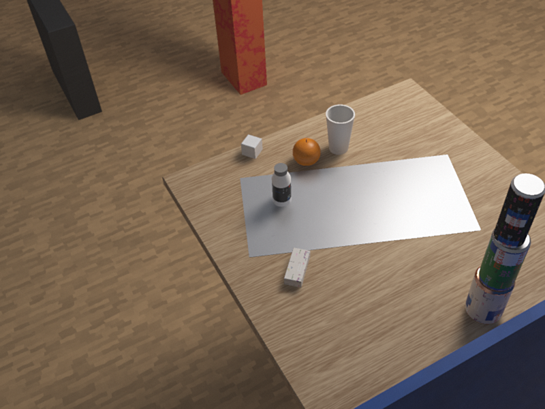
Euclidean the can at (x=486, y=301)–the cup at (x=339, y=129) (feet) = 2
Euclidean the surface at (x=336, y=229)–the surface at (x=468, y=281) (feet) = 1
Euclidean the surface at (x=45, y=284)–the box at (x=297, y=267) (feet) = 4
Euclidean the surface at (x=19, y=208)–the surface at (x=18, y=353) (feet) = 2
